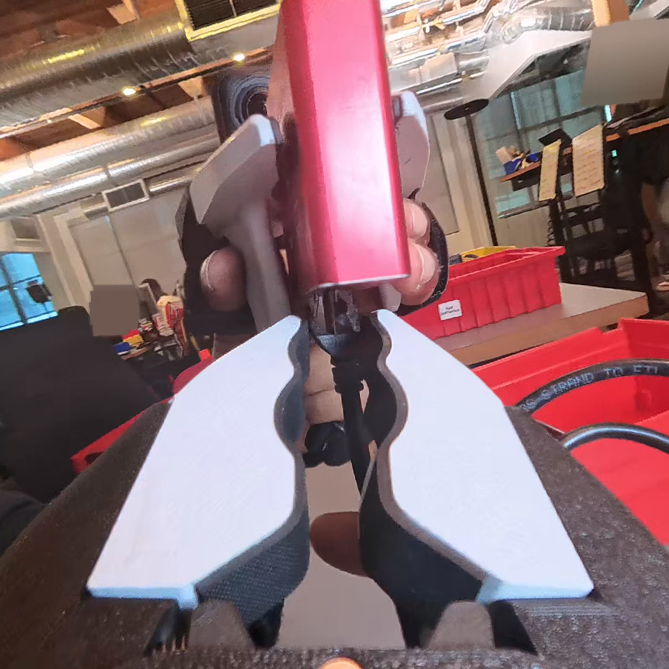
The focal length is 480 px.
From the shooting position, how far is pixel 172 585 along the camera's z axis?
0.062 meters

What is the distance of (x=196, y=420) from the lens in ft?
0.297

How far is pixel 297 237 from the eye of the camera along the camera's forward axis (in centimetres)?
12.8

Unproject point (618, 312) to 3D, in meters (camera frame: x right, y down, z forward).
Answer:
(0.464, -0.034, 0.780)

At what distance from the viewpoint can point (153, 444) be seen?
0.085 meters

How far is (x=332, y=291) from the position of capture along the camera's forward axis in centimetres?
12.3

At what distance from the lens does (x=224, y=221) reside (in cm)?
15.2

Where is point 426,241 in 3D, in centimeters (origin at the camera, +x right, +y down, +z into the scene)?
(3.2, -3.2, 16.7)

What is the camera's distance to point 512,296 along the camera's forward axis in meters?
0.886

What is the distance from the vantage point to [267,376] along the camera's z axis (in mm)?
102

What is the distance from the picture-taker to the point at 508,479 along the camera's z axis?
7.7 centimetres
